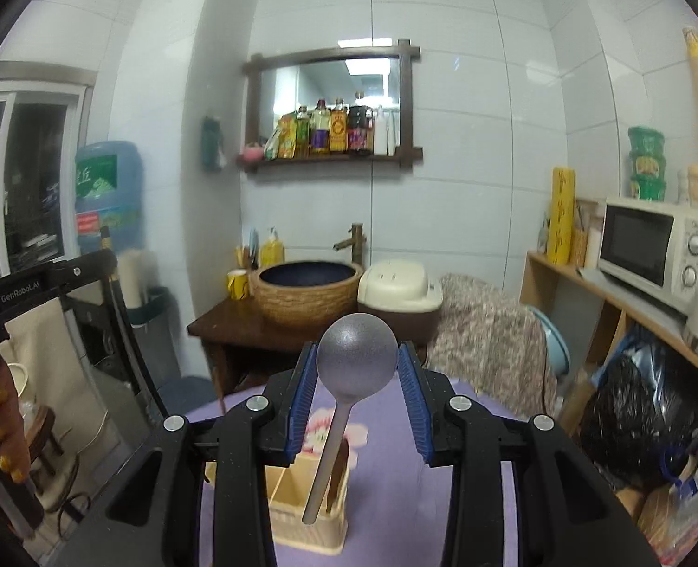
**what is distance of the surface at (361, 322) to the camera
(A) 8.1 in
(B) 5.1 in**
B

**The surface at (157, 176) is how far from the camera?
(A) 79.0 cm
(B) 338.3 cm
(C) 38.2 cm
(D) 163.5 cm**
A

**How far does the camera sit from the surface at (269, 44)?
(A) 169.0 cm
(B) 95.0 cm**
B

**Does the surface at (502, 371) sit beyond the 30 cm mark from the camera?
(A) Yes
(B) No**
A

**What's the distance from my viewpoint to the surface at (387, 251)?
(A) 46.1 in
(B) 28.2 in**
A

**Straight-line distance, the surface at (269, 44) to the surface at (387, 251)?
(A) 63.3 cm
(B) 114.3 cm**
B

